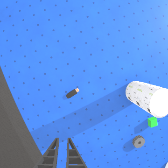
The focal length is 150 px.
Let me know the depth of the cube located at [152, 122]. Close to 35.6 centimetres.
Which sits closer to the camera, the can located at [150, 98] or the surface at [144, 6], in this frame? The can located at [150, 98] is closer.
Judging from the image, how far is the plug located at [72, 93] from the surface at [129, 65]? Around 15.6 centimetres.
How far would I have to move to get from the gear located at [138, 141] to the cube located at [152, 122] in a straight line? Estimated: 6.5 centimetres.
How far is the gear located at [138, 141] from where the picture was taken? About 36.7 centimetres.
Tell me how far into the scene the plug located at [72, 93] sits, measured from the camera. 34.9 centimetres or so.
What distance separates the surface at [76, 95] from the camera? Maybe 35.5 centimetres.
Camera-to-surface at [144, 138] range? Depth: 38.2 centimetres.
